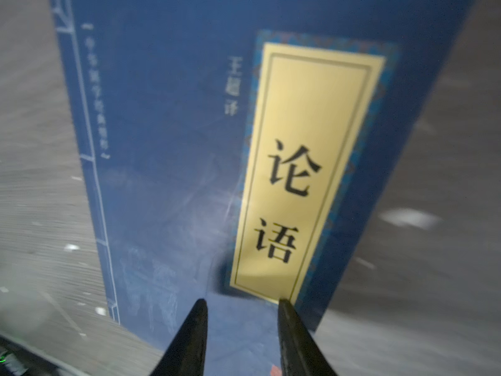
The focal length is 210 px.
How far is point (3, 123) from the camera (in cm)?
12.3
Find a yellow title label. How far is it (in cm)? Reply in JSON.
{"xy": [317, 84], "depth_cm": 5.7}
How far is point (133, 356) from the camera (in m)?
0.181
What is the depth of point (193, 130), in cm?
7.3
